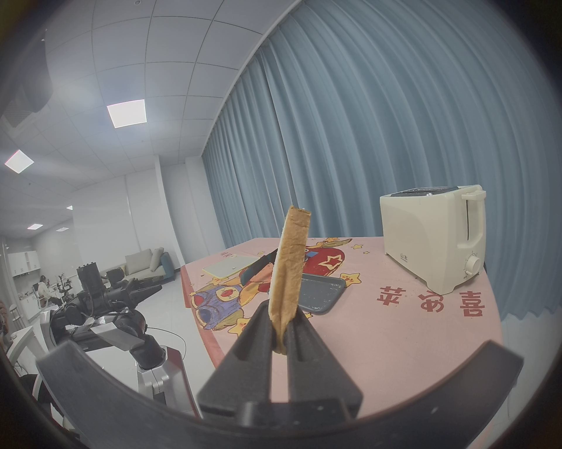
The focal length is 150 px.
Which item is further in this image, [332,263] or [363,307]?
[332,263]

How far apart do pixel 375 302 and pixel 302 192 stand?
3.760ft

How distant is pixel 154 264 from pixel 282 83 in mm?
3887

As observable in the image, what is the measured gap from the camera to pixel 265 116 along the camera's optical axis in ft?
4.59

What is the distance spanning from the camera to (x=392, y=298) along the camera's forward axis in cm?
20.7

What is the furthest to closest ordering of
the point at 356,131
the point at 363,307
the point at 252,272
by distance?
the point at 356,131 → the point at 252,272 → the point at 363,307

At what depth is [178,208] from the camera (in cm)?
351.3

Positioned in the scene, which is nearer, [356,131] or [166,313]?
[356,131]

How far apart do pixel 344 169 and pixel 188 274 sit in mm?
1126

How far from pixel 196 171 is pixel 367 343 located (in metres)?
4.59

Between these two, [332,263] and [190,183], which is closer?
[332,263]

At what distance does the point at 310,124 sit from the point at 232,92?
65.06 inches

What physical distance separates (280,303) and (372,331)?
0.19 m

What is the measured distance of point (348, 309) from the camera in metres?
0.22

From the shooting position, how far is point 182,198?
11.742 ft

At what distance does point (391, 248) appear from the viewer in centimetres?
30.3

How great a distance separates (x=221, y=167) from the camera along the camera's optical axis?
2.71 meters

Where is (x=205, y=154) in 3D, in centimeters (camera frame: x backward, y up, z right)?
(-343.7, 175.4, -191.8)

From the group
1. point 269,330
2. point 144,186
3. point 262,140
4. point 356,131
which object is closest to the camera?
point 269,330

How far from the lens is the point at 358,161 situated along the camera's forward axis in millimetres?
861

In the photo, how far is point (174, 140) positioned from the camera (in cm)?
258.1

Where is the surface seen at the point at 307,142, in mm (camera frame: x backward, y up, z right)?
(-1128, 649, 210)

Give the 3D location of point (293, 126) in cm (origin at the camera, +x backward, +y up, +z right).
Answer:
(-120.9, 86.5, 10.8)
